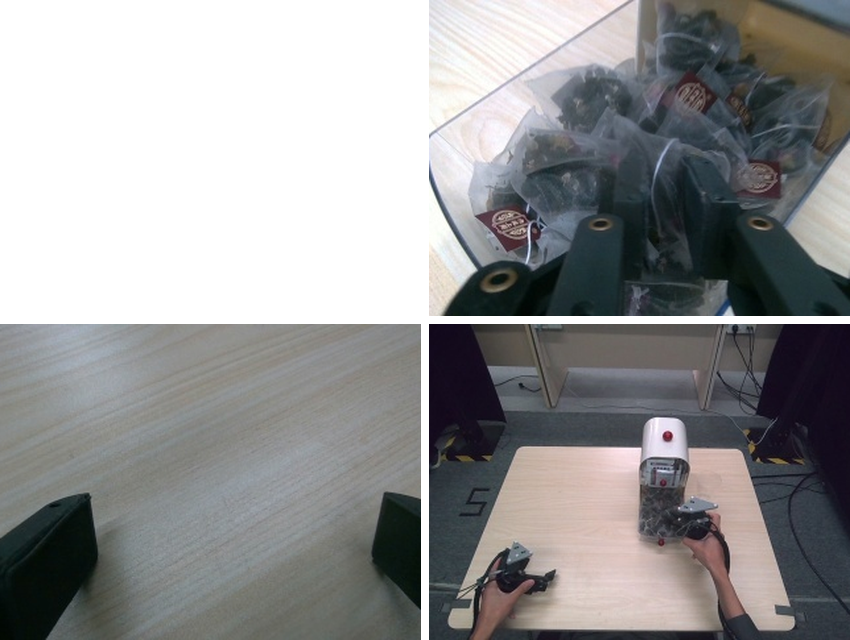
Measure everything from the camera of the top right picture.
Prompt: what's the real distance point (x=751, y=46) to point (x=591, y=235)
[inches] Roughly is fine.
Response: I'd say 5 inches.

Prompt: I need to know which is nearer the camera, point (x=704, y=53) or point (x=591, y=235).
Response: It looks like point (x=591, y=235) is nearer.

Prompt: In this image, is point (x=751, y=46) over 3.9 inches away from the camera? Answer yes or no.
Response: yes

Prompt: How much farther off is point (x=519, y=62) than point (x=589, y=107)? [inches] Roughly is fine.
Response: About 4 inches further away.

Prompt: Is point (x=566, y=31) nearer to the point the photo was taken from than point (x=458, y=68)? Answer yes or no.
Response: no

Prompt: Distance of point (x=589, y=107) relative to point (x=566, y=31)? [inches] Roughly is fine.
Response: That's roughly 7 inches.

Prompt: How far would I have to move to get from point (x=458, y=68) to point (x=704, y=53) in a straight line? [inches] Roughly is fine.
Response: I get 8 inches.

